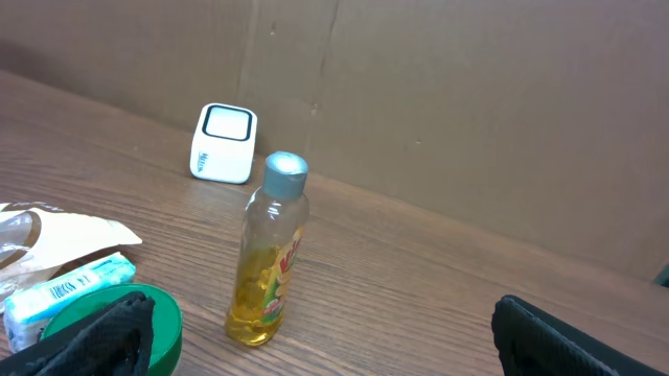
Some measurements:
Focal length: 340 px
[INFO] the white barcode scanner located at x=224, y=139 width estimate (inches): 3
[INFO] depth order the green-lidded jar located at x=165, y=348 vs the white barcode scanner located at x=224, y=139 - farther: white barcode scanner
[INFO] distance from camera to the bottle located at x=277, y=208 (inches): 9
